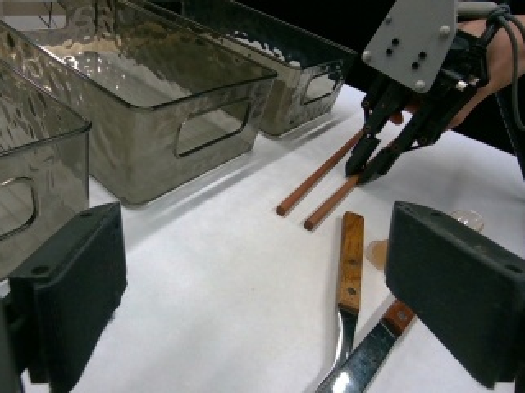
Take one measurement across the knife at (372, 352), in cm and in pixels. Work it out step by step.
Actual size ≈ 1.5 cm
Edge pixels: (361, 342), (383, 361)
Size in pixels = √((383 - 361)² + (361 - 342)²) = 29 px
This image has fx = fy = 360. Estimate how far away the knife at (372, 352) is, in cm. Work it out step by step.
Distance from the camera = focal length · actual size / size in pixels = 360 · 1.5 / 29 = 18.6 cm
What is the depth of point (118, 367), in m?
0.16
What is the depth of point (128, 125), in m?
0.21
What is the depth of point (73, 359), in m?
0.07
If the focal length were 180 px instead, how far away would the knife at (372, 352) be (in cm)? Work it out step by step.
Distance from the camera = focal length · actual size / size in pixels = 180 · 1.5 / 29 = 9.3 cm
